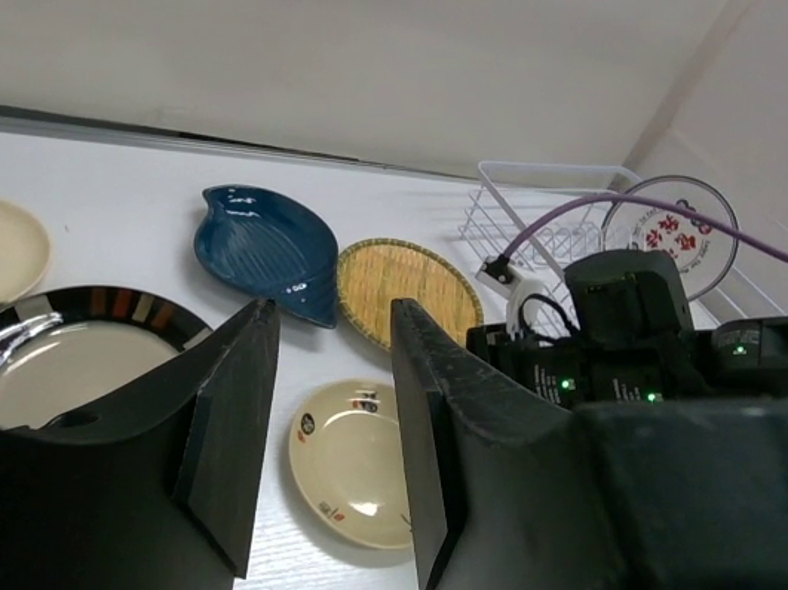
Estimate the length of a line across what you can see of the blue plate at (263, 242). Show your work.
Real span ~ 15.0 cm
Edge pixels: (206, 217), (336, 276)
Apparent span = sqrt((336 - 206)**2 + (276 - 217)**2) = 143 px
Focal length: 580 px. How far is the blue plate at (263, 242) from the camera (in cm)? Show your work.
Distance = focal length * real span / apparent span = 580 * 15.0 / 143 = 60.8 cm
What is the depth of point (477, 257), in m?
0.78
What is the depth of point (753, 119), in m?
0.87
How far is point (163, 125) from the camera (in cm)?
75.5
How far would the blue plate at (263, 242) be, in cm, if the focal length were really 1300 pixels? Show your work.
Distance = focal length * real span / apparent span = 1300 * 15.0 / 143 = 136.4 cm
